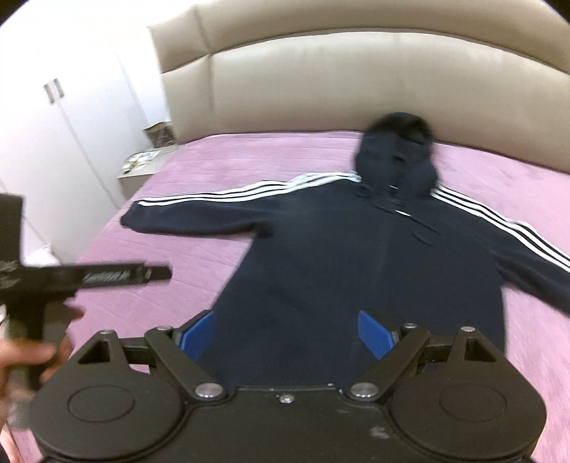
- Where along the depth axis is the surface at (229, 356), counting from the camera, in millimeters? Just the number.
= 377
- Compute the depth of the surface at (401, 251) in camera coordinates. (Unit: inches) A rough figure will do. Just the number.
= 17
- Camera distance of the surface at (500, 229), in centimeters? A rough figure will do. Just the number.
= 40
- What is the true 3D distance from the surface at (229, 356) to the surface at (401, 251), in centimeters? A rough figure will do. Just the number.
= 33
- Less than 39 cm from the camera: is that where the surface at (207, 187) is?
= No
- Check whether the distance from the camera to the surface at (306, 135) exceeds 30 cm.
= Yes
